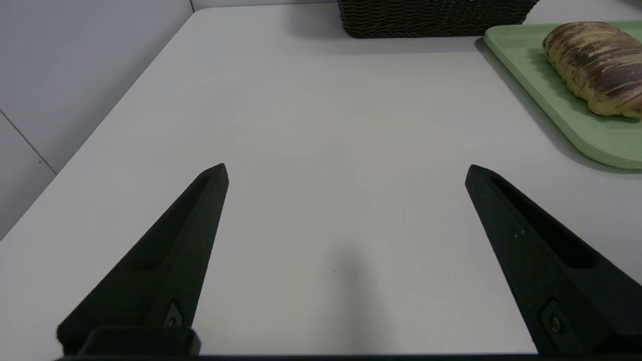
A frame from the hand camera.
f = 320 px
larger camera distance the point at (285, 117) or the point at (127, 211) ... The point at (285, 117)
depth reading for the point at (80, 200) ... 242 mm
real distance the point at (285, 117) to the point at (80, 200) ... 179 mm
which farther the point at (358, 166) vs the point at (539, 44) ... The point at (539, 44)
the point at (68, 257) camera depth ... 206 mm
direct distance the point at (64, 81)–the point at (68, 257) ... 177 mm
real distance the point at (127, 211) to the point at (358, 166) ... 175 mm
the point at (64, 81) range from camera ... 290 mm
